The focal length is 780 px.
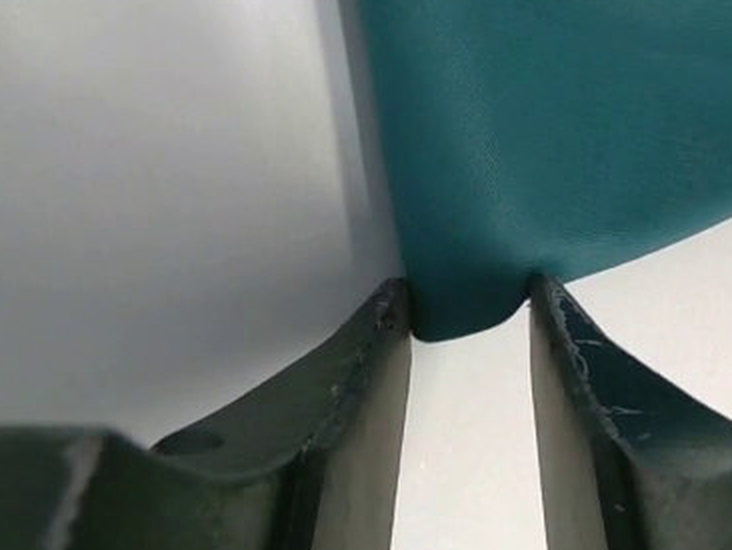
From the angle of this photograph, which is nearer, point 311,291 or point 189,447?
point 189,447

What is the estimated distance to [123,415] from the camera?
134mm

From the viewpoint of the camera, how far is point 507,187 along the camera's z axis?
0.151 metres

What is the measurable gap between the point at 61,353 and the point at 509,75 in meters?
0.090

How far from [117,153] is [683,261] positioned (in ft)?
0.498

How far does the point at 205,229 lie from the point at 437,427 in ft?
0.232

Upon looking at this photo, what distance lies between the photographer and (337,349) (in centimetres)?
11.0

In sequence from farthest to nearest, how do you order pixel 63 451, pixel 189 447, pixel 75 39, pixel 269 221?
pixel 269 221 → pixel 75 39 → pixel 189 447 → pixel 63 451

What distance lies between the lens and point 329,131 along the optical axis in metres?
0.139

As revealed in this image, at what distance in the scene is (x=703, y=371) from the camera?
0.226m

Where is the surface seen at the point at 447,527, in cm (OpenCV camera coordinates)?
(1.9, 5.7, 18.2)

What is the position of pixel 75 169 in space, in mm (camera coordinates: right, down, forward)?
(-42, -16, 119)

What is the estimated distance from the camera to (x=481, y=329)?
0.162 metres

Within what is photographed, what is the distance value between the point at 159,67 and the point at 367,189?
4.3 cm

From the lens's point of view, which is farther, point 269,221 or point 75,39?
point 269,221

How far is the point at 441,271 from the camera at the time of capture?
152 mm

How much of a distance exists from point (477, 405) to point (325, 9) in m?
0.093

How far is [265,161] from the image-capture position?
0.134m

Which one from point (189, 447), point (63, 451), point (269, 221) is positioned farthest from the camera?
point (269, 221)

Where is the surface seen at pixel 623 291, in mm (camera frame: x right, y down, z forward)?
(66, 4, 196)

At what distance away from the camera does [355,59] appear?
13.7 centimetres

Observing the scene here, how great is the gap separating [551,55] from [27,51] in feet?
0.303

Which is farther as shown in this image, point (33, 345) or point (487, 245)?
point (487, 245)
